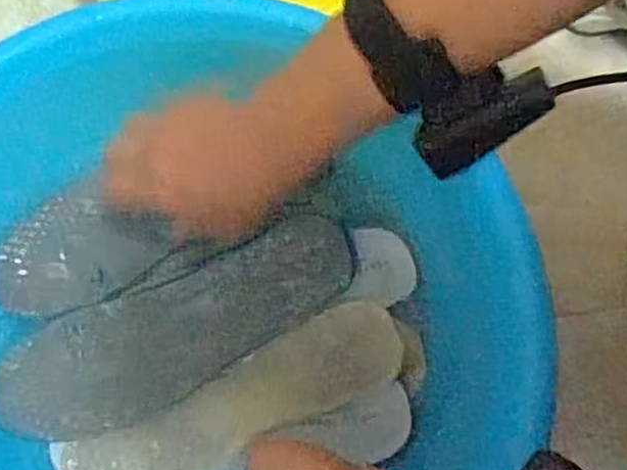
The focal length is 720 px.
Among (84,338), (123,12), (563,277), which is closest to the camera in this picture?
(123,12)

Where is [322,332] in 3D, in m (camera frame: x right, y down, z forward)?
(0.006, 0.069, 0.517)

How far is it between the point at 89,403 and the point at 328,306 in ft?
0.582

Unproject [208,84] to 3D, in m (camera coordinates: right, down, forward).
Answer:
(-0.073, -0.105, 0.496)

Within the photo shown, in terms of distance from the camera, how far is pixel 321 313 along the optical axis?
20.45 inches

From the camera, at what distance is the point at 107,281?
51.5cm

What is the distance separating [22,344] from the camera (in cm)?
49.6

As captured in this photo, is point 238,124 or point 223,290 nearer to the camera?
point 238,124

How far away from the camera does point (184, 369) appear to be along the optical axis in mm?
509

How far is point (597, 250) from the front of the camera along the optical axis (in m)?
0.568

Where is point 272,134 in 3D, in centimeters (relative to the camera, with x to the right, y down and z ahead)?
(-2.2, -5.2, 37.4)

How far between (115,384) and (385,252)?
209 millimetres

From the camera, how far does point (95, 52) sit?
474mm

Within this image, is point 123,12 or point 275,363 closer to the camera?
point 123,12

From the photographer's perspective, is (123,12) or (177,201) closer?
(177,201)

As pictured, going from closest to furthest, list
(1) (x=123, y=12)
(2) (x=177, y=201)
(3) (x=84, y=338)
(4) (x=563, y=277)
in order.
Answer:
(2) (x=177, y=201)
(1) (x=123, y=12)
(3) (x=84, y=338)
(4) (x=563, y=277)

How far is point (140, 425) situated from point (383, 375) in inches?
6.67

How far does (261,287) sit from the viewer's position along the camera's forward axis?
0.522 metres

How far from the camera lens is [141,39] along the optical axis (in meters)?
0.472

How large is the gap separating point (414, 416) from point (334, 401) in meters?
0.055

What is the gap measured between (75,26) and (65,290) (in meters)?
0.183

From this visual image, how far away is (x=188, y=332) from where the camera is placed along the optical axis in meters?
0.515

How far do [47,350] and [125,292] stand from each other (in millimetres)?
65
